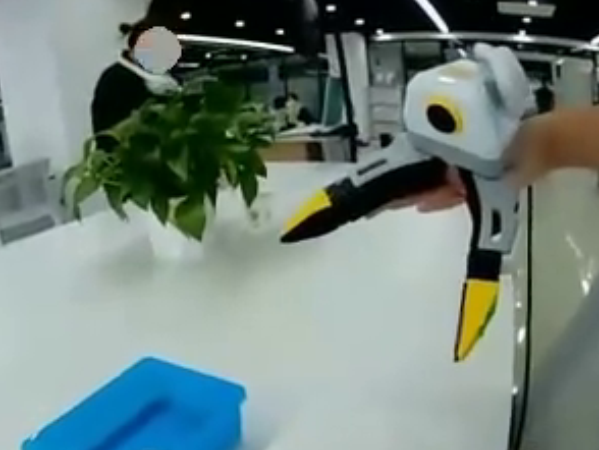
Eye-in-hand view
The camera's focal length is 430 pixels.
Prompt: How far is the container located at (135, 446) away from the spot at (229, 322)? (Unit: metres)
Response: roughly 0.25 m

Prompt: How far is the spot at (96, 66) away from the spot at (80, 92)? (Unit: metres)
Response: roughly 0.30 m

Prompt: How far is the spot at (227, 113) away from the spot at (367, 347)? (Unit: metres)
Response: roughly 0.48 m

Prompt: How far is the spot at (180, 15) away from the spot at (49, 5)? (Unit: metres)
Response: roughly 2.40 m

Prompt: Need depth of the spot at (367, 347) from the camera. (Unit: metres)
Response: roughly 0.50 m

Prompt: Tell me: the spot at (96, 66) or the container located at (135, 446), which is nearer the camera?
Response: the container located at (135, 446)

